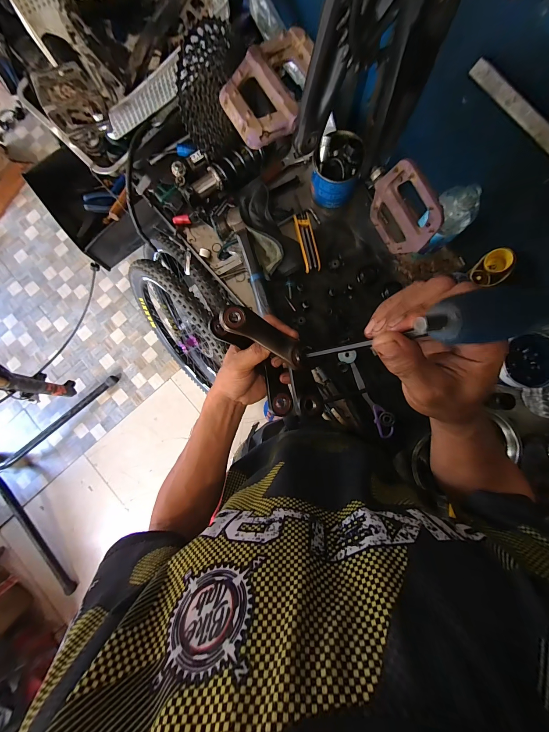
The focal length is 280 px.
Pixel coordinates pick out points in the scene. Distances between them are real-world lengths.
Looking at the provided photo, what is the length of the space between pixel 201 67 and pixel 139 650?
0.779 metres

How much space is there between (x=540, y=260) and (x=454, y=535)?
48.1 centimetres

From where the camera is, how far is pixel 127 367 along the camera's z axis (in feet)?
4.828

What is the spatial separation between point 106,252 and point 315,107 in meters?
0.782

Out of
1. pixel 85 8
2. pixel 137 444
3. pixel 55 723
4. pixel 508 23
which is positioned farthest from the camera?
pixel 137 444

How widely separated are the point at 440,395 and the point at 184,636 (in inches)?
9.53

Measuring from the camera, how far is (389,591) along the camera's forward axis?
0.185 m

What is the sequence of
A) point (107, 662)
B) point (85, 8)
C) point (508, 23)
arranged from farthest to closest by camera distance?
point (85, 8)
point (508, 23)
point (107, 662)

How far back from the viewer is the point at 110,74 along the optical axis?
1.465ft

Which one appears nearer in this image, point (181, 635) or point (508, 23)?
point (181, 635)

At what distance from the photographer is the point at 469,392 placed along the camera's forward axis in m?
0.199

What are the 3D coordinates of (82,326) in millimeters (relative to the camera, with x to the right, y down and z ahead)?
(-1026, -212, 1476)

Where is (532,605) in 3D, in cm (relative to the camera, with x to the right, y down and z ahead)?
(16.9, 15.6, 18.1)

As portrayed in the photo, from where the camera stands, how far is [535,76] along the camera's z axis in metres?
0.326

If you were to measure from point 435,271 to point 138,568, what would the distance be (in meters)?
0.710

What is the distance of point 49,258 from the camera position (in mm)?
1550

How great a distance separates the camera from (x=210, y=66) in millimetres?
494

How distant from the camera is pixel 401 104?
0.251 meters

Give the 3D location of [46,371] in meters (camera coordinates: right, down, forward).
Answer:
(-1.190, 0.026, 1.445)

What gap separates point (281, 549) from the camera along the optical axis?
0.226m

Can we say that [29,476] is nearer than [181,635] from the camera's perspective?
No

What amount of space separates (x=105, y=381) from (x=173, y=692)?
153.9cm

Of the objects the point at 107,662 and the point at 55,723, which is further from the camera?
the point at 107,662
